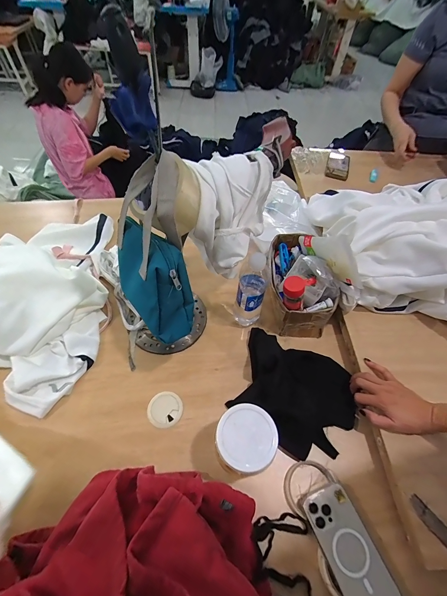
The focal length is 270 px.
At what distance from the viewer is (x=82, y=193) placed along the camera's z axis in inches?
61.99

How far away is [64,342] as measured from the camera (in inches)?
22.26

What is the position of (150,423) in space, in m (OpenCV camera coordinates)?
(-0.140, 0.240, 0.508)

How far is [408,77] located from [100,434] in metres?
1.518

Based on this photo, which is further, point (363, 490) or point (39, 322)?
point (39, 322)

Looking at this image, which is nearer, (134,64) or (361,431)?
(134,64)

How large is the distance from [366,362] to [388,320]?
14.0 cm

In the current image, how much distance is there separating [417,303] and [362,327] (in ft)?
0.457

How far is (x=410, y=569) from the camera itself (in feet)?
1.332

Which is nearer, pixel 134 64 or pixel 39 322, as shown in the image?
pixel 134 64

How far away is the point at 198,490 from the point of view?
370mm

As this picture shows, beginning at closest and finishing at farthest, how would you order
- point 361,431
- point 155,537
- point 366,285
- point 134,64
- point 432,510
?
1. point 134,64
2. point 155,537
3. point 432,510
4. point 361,431
5. point 366,285

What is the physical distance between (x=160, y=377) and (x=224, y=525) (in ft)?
0.891

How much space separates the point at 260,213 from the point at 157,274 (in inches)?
10.34

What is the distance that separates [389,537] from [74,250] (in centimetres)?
90.0

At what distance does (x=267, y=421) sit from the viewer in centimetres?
41.0

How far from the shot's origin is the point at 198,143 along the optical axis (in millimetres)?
2059

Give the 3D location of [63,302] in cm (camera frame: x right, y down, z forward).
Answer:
(-34.2, 1.0, 57.0)

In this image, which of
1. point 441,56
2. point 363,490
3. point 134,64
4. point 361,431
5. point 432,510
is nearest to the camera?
point 134,64

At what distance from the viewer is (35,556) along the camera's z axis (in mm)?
364

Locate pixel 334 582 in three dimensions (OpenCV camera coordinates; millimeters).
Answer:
(161, 412, 384)

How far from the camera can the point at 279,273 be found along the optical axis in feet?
2.193

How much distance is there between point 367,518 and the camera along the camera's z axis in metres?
0.437
